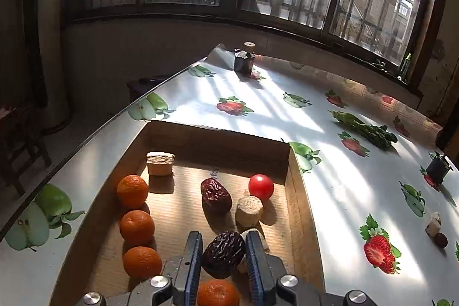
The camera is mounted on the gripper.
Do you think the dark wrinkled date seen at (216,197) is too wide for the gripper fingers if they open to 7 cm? Nope.
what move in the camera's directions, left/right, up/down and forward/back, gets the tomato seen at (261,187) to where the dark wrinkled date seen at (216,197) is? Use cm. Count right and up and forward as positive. -4.9, -0.9, -2.1
